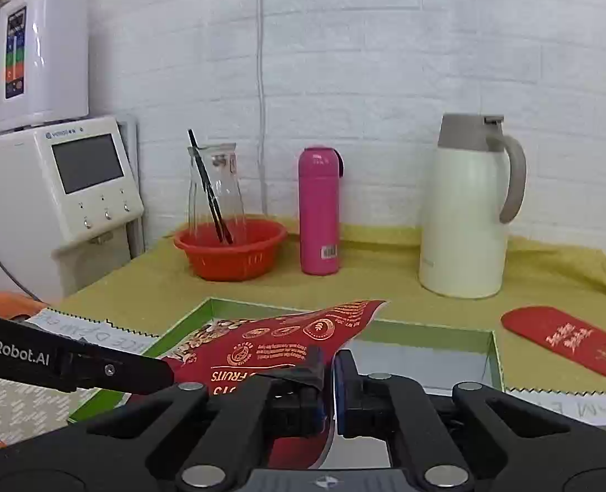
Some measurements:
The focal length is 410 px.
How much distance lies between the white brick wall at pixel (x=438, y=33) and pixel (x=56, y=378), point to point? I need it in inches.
About 26.4 in
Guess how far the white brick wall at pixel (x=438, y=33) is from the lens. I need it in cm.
About 57.5 cm
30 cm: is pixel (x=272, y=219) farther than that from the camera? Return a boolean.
True
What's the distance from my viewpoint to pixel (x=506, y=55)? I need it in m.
About 0.548 m
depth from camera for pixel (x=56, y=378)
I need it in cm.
About 9.3 cm
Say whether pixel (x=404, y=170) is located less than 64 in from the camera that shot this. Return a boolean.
True
